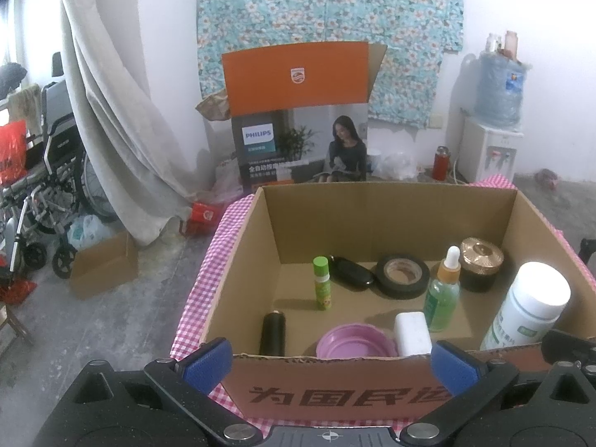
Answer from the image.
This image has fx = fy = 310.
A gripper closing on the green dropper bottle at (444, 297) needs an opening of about 3.1 centimetres.
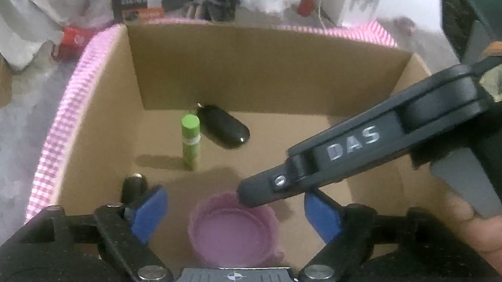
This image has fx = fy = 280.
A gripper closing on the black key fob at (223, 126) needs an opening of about 3.3 centimetres.
